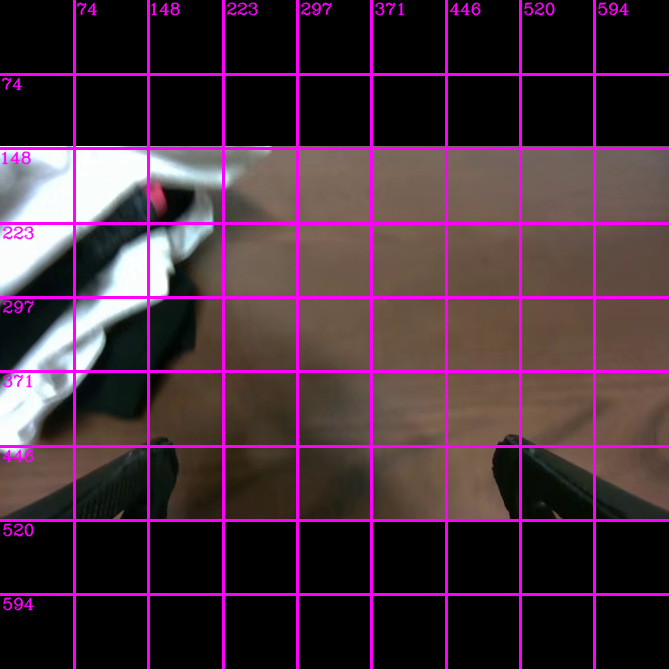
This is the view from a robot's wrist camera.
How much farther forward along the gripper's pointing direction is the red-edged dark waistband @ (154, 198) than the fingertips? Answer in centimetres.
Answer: About 10.6 cm.
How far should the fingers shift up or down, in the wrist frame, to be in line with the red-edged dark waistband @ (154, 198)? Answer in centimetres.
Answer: Up 5.9 cm.
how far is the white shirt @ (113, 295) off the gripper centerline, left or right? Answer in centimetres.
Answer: Left 11.0 cm.
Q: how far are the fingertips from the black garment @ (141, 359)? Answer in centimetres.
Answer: About 14.8 cm.
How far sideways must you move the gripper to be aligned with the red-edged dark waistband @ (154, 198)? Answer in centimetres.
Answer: Left 8.9 cm.
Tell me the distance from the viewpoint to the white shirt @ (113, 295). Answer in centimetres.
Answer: About 16.6 cm.
